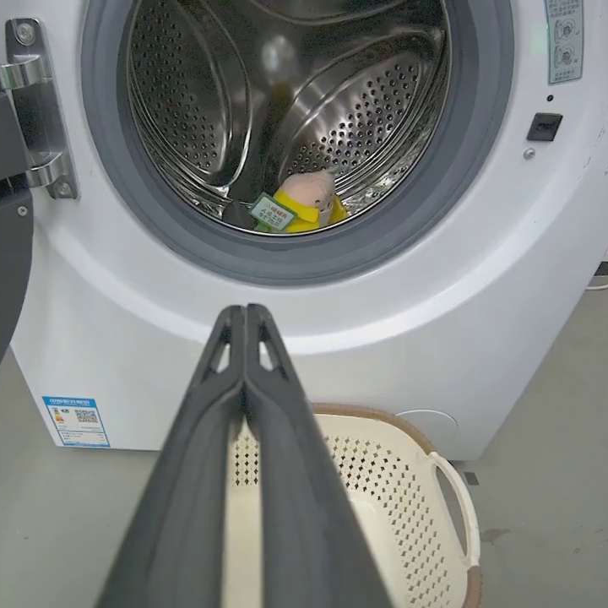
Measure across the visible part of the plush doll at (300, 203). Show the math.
Actual span ≈ 10.3 cm
Opposite edges: (258, 219), (334, 191)
Span in the image = √((334 − 258)² + (219 − 191)²) = 81 px
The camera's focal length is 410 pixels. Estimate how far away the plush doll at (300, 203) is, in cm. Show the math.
Depth = focal length × actual span ÷ span in the image = 410 × 10.3 ÷ 81 = 52.1 cm
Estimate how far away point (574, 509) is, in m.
0.55
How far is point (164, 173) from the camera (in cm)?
41.9
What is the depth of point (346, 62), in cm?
62.8
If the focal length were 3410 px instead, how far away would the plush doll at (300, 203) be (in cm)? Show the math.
Depth = focal length × actual span ÷ span in the image = 3410 × 10.3 ÷ 81 = 433.6 cm
